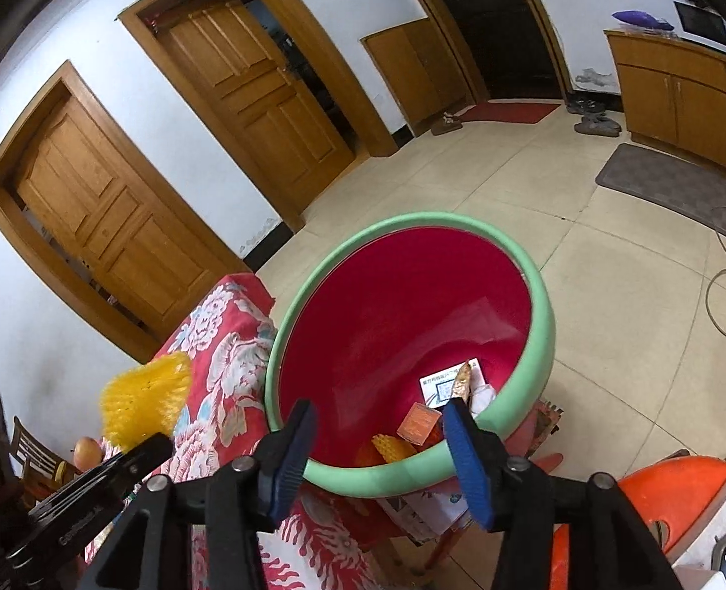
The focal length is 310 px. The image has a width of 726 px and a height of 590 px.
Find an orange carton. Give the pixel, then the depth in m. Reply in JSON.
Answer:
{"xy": [417, 422], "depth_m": 0.361}

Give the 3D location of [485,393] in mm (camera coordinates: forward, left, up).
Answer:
(360, -158, -126)

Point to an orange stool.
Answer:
(678,495)

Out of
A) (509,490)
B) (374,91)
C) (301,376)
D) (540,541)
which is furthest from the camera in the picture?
(374,91)

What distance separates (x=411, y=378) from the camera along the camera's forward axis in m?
0.425

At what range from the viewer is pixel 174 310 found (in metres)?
1.929

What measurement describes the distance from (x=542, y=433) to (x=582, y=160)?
4.272ft

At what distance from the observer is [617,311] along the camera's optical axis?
1.920 ft

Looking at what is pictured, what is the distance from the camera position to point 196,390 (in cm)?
27.9

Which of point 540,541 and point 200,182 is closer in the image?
point 540,541

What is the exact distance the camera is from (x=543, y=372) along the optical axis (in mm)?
144

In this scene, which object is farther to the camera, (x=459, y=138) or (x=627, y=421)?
(x=459, y=138)

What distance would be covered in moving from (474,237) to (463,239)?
0.045ft

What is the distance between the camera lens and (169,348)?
420 mm

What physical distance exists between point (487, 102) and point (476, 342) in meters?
2.539

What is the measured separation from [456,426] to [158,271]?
2211 millimetres

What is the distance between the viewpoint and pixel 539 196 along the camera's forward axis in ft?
3.339

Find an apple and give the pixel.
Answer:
[87,451]

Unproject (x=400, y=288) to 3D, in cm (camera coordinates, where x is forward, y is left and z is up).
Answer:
(33.8, -4.1, 0.8)

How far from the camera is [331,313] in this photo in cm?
32.7

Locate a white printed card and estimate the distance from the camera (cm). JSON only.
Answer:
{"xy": [442, 385], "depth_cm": 40.7}
